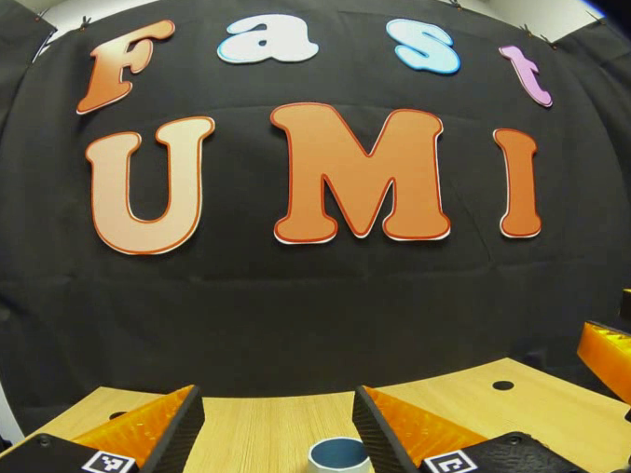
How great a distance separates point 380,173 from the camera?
654 millimetres

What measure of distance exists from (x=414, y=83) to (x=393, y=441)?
874 mm

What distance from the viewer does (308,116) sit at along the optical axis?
0.651m

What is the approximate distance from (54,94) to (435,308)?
130.8cm

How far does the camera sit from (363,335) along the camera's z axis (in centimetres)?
63.3

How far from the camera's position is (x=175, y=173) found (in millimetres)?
603

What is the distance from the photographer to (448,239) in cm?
65.4

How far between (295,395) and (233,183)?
566 millimetres

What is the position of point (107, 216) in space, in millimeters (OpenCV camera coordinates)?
(-477, -64, 570)

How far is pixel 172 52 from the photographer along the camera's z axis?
0.635 m

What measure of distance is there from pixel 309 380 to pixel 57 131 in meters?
1.027

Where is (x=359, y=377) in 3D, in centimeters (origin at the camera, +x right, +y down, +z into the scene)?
(11.2, 36.9, 62.1)

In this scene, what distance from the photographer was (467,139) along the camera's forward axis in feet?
2.248

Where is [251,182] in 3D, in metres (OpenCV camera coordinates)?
(-0.137, -0.137, 0.630)

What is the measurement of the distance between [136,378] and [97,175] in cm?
58.0

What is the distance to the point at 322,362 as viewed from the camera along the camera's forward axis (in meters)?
0.615

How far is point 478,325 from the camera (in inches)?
25.79

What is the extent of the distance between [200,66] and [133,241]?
21.93 inches
